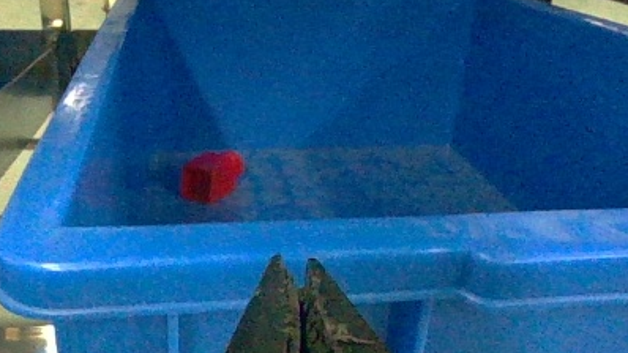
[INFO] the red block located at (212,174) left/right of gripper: left
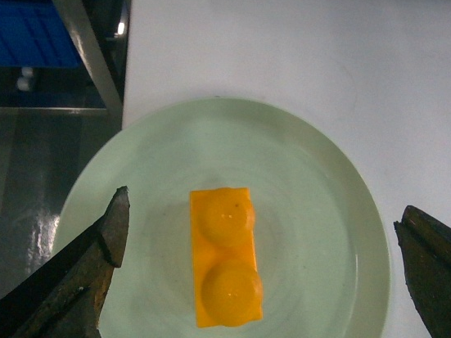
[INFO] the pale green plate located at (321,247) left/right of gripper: right
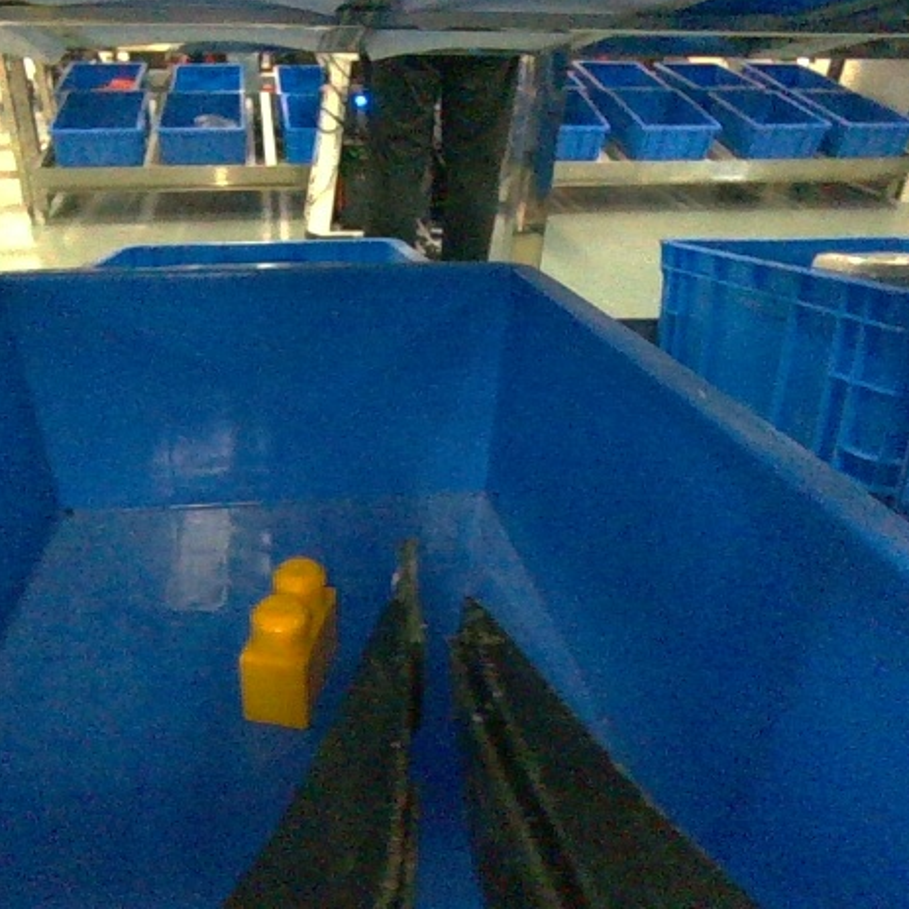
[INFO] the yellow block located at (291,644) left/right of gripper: left
